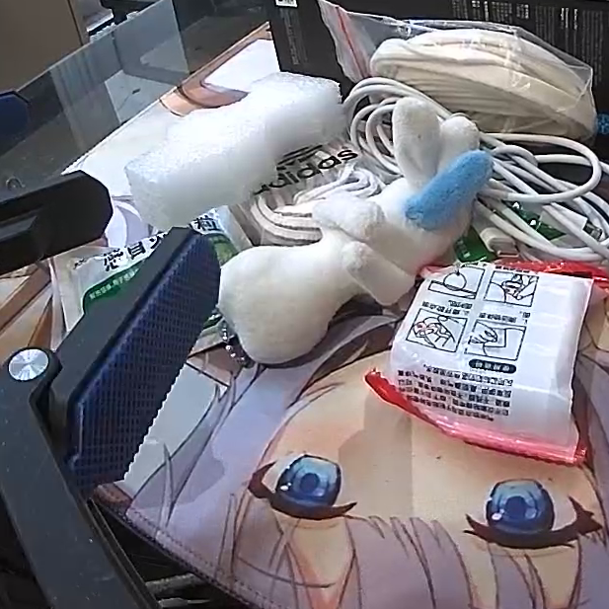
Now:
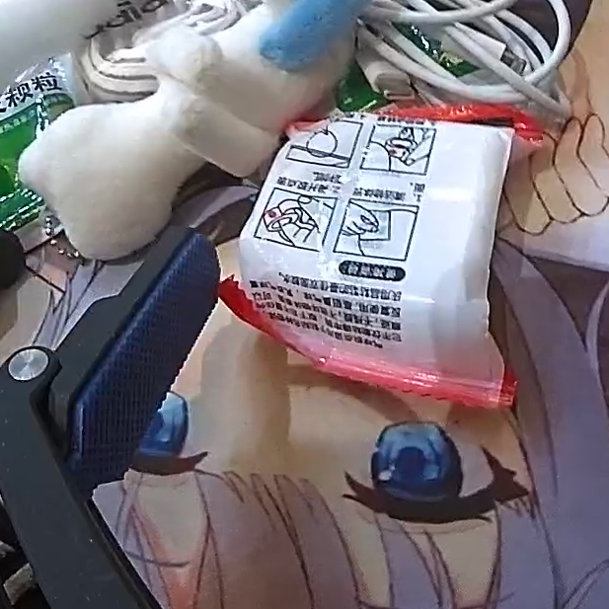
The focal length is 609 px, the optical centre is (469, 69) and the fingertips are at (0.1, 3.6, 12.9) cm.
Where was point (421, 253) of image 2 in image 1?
[527, 356]
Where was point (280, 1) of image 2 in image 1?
[419, 177]
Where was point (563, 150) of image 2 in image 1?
out of view
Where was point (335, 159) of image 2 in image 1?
[464, 292]
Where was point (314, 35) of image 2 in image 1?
[446, 204]
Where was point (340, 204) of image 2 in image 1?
[469, 323]
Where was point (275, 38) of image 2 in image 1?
[417, 205]
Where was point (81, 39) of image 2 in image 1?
[250, 195]
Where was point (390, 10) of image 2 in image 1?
[500, 190]
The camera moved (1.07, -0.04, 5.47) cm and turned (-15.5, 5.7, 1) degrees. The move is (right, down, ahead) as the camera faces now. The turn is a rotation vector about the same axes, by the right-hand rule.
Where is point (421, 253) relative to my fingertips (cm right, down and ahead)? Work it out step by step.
Same point in image 1: (527, 356)
Lens distortion: too large to triangulate
Estimated depth ~ 10.6 cm
Right of the camera = (x - centre x) * depth / focal length = (421 - 469) * 10.6 / 609 = -0.8 cm
Down from the camera = (y - centre y) * depth / focal length = (253 - 69) * 10.6 / 609 = 3.2 cm
Offset = (right, down, depth) - fingertips = (-0.8, 3.2, 10.6) - (0.1, 3.6, 12.9) = (-0.9, -0.4, -2.3) cm
Would closing now pinch that exact spot? yes
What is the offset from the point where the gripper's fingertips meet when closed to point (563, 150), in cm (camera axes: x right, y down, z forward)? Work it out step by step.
Same point in image 1: out of view, so can't triangulate
Estimated depth ~ 15.5 cm
Right of the camera = (x - centre x) * depth / focal length = (563 - 469) * 15.5 / 609 = 2.4 cm
Down from the camera = (y - centre y) * depth / focal length = (150 - 69) * 15.5 / 609 = 2.1 cm
Offset = (right, down, depth) - fingertips = (2.4, 2.1, 15.5) - (0.1, 3.6, 12.9) = (2.3, -1.5, 2.6) cm
Would closing now pinch that exact spot? no
